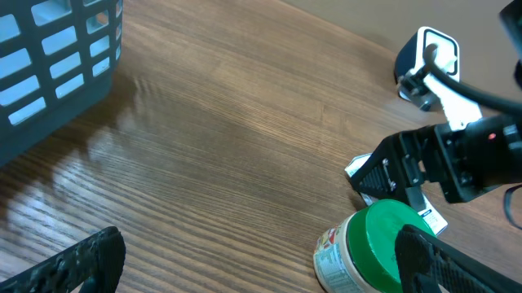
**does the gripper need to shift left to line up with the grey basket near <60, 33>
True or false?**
true

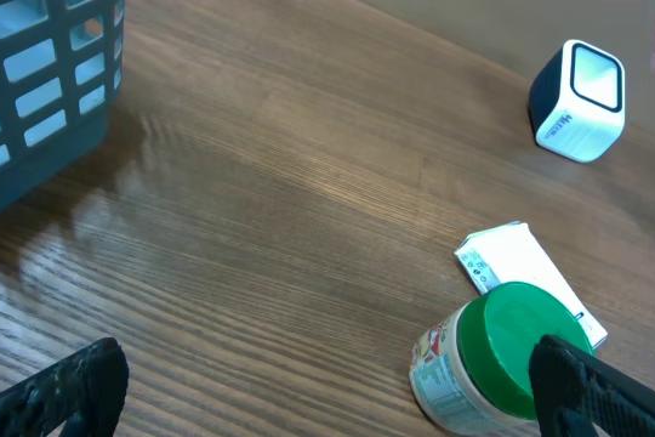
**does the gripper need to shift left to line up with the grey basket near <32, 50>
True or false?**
true

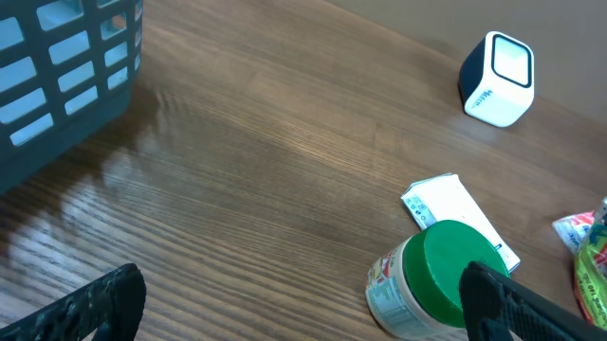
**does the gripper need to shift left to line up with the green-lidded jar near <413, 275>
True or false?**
false

